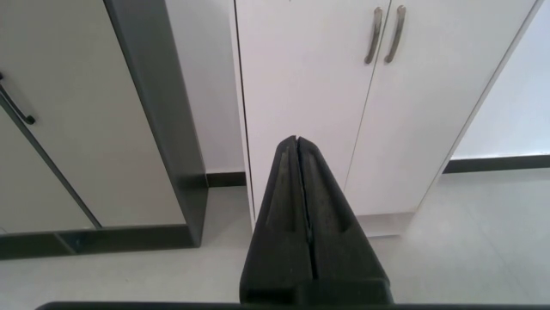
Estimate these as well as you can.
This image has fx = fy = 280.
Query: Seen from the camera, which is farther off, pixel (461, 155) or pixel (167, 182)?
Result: pixel (461, 155)
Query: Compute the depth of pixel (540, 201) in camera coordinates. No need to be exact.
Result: 121 cm
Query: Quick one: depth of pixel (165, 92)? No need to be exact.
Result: 75 cm
